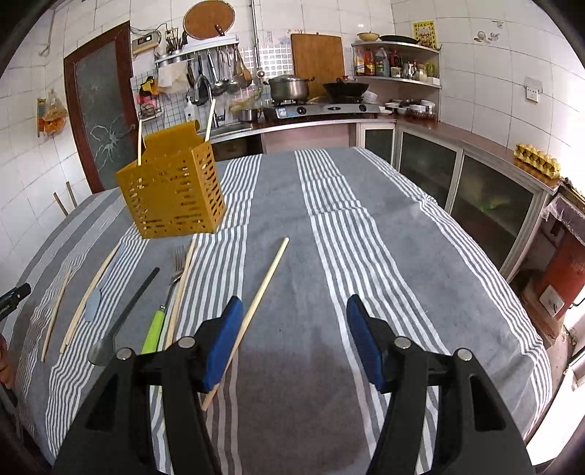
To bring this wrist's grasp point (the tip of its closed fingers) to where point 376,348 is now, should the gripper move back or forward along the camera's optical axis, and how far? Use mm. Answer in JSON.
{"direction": "back", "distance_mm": 55}

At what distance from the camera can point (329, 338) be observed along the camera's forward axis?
178 mm

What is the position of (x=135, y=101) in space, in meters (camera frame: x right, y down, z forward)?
(-1.131, -1.007, 1.085)

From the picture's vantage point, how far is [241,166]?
0.54 m

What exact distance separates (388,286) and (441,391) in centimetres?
16.4

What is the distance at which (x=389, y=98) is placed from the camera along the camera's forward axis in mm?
1643

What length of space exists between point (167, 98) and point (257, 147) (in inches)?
33.83

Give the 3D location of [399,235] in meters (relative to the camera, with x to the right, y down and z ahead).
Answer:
(0.138, -0.006, 0.268)

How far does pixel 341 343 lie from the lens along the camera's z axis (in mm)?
171

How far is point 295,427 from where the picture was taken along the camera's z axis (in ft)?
0.39

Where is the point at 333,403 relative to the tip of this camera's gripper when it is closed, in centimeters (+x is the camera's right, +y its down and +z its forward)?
(2.8, 8.2, 0.1)

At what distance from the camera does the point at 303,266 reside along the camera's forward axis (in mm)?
249

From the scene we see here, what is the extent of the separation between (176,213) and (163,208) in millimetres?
23

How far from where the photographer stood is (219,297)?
0.737 ft

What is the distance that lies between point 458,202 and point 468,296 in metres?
1.15

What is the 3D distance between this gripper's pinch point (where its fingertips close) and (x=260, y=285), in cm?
10.5

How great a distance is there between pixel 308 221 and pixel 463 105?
176.6cm

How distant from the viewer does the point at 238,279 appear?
24.3cm

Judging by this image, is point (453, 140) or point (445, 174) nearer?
point (453, 140)

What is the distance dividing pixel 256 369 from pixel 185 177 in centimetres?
25.0

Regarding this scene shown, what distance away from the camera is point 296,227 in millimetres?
305

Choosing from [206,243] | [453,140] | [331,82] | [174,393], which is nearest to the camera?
[174,393]

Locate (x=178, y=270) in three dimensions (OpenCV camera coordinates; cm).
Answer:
(-14.7, 3.9, 26.2)

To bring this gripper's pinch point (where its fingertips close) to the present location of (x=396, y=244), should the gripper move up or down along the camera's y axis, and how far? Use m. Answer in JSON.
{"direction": "up", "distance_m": 0.031}

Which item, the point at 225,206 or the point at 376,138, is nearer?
the point at 225,206

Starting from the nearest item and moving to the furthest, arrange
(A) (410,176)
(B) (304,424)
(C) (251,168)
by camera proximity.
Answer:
1. (B) (304,424)
2. (C) (251,168)
3. (A) (410,176)

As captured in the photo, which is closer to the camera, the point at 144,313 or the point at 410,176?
the point at 144,313
